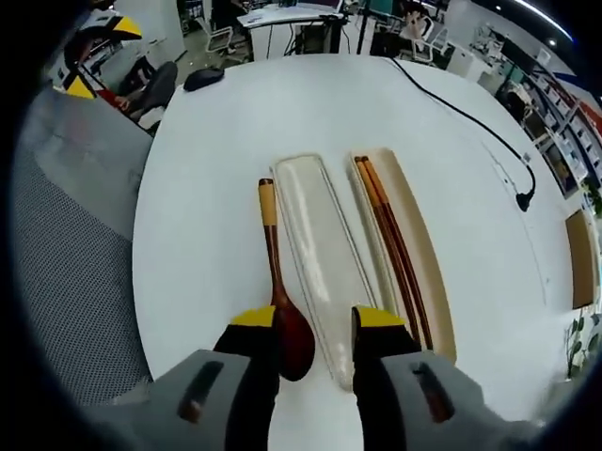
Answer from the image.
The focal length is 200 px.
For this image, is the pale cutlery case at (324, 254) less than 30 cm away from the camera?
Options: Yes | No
Yes

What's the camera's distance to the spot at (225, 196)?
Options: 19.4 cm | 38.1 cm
19.4 cm

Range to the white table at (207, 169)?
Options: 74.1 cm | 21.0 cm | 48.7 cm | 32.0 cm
21.0 cm

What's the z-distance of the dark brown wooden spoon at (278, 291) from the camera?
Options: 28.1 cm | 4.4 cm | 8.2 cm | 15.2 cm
15.2 cm

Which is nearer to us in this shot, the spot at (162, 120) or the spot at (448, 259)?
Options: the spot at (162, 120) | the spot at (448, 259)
the spot at (448, 259)

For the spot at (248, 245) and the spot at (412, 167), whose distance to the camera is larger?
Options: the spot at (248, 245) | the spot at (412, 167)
the spot at (412, 167)

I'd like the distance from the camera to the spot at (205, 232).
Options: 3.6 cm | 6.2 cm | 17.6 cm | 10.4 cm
17.6 cm

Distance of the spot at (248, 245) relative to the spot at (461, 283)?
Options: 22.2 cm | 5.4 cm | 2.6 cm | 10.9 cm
22.2 cm

